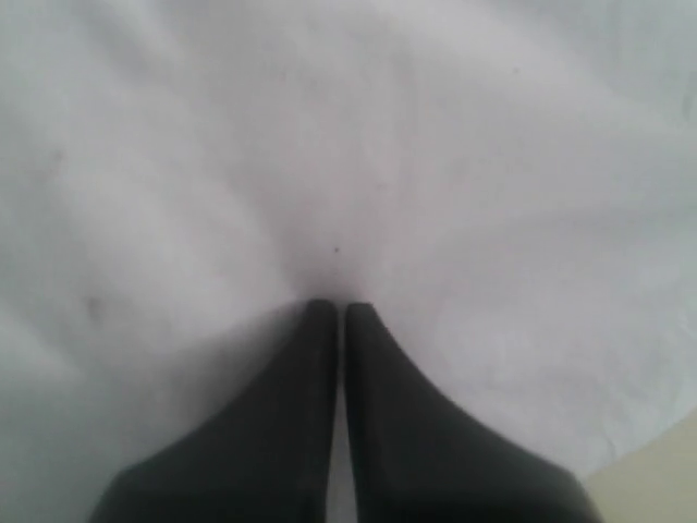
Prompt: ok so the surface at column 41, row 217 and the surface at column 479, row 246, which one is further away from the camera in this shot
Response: The surface at column 479, row 246

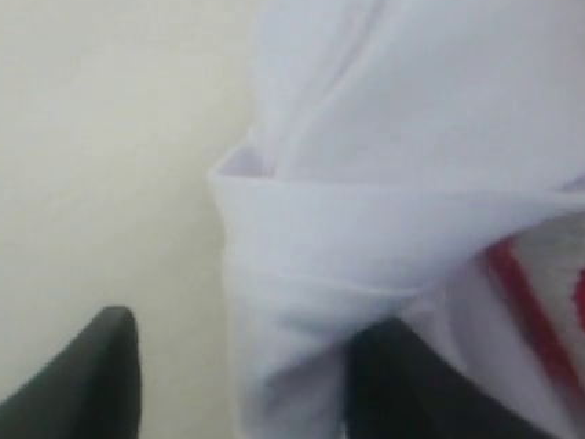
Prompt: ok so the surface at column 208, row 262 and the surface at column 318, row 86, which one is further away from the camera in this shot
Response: The surface at column 208, row 262

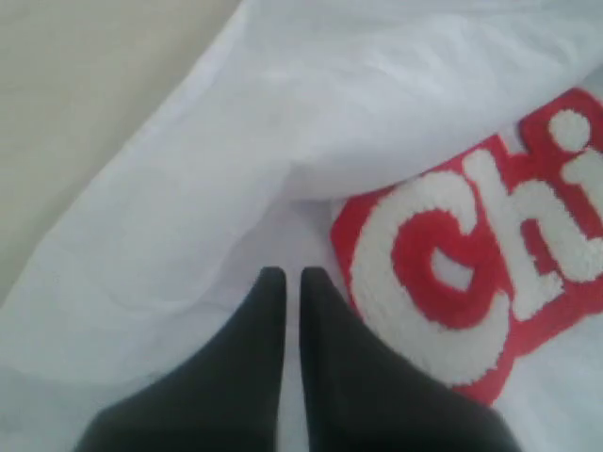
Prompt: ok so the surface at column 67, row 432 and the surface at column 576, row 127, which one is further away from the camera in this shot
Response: The surface at column 576, row 127

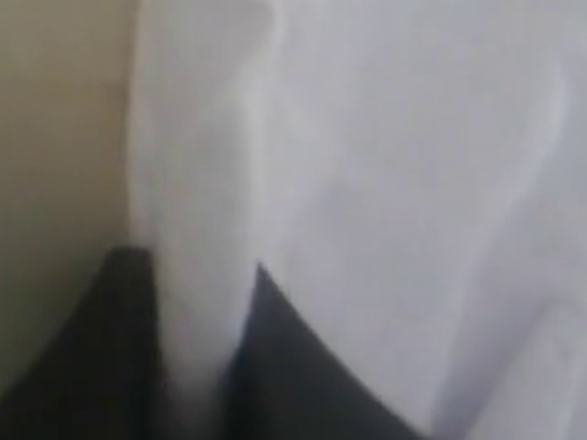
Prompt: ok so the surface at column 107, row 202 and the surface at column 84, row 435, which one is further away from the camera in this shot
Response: The surface at column 107, row 202

